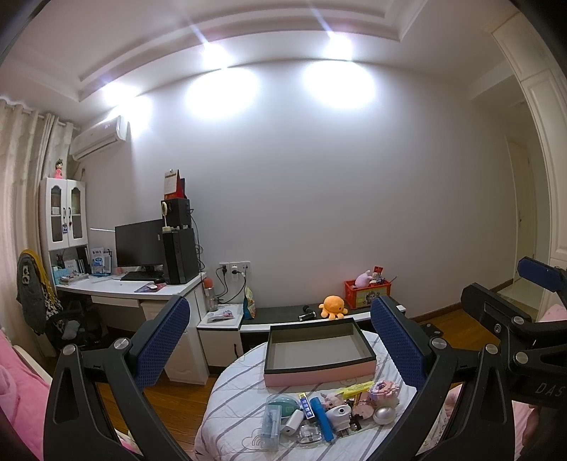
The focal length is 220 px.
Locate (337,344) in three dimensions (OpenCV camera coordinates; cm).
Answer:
(17.9, 33.3, 57.9)

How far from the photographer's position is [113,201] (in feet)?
5.376

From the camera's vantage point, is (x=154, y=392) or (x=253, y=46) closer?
(x=154, y=392)

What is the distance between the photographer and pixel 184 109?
156.5cm

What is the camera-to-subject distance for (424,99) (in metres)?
1.483

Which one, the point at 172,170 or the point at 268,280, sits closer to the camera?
the point at 172,170

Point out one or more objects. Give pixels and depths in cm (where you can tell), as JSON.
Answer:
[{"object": "blue stick", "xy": [322, 413], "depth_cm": 28.5}, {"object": "clear plastic case", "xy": [271, 421]}, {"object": "striped cloth", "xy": [230, 397], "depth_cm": 38.7}]

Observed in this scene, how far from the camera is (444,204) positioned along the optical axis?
5.069 feet

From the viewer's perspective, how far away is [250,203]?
159.2 cm

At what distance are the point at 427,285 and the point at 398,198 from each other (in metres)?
0.834

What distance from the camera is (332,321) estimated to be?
637 millimetres

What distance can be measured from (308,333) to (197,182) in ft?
4.593

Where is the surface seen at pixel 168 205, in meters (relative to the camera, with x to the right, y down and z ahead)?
(-0.735, -0.184, 1.330)

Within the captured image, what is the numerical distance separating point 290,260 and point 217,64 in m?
1.845

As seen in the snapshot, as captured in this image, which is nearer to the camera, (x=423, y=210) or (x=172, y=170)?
(x=172, y=170)

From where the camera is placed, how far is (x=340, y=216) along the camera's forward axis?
5.180 feet

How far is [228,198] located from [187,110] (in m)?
0.913

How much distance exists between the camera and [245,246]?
1.614 m
